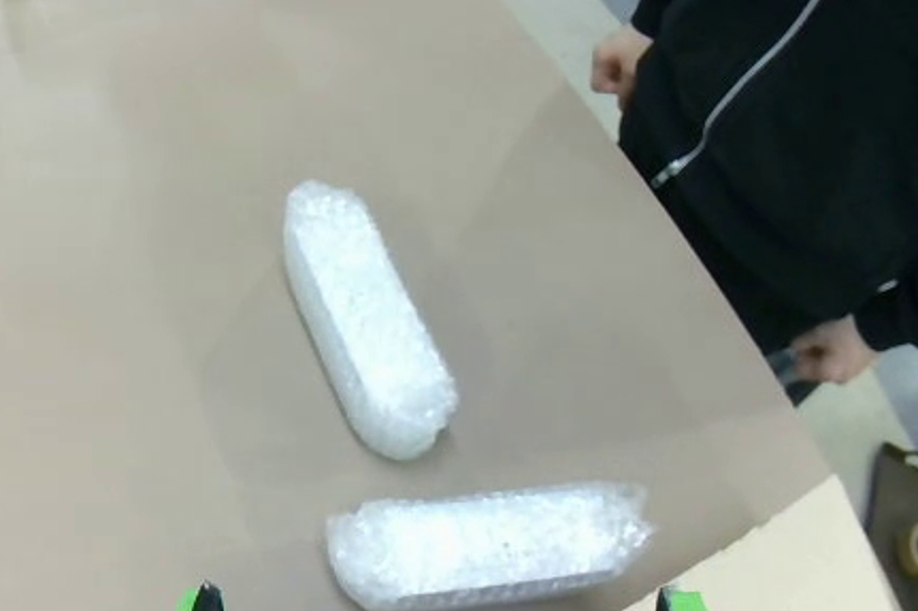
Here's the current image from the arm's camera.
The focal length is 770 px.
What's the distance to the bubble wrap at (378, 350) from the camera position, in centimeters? 43.5 centimeters
